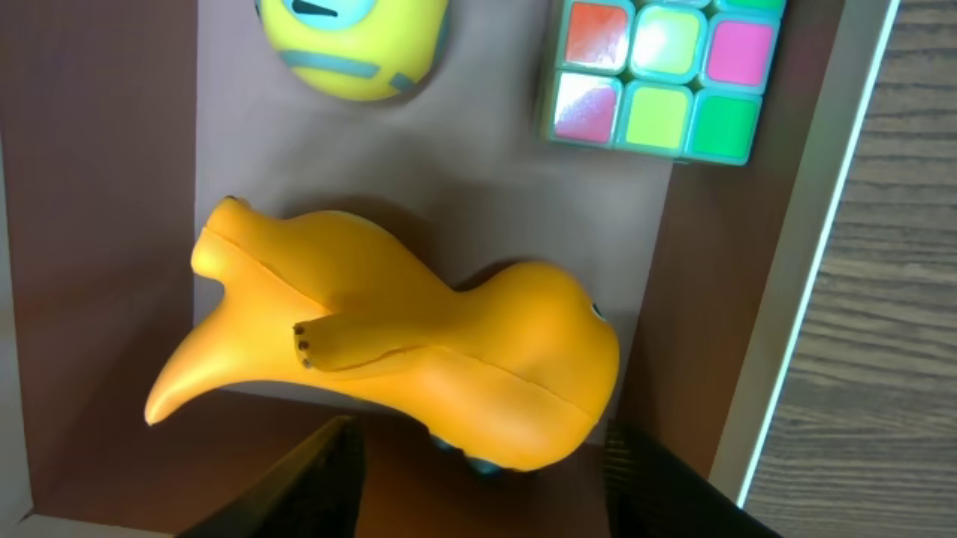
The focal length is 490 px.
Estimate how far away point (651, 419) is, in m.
0.176
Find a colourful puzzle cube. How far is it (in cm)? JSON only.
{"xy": [742, 35], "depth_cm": 12.6}
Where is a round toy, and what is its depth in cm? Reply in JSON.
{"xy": [361, 45], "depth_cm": 13.6}
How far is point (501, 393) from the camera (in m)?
0.142
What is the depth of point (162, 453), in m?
0.168
